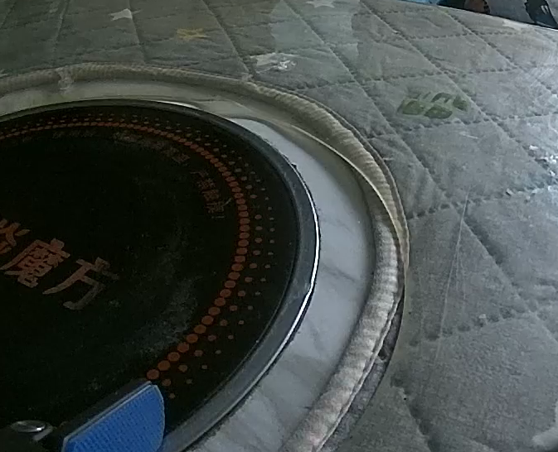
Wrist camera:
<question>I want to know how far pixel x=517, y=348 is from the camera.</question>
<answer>0.166 m</answer>
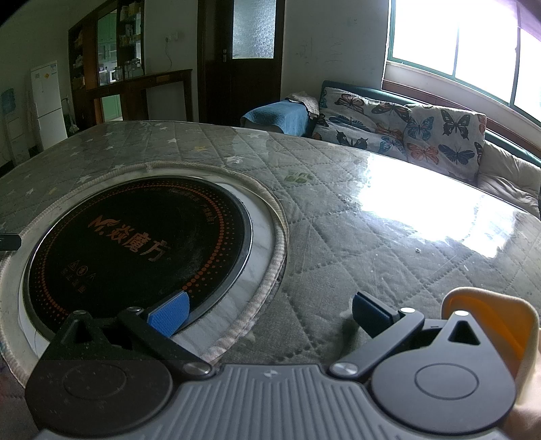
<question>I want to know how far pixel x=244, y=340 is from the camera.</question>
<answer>0.133 m</answer>
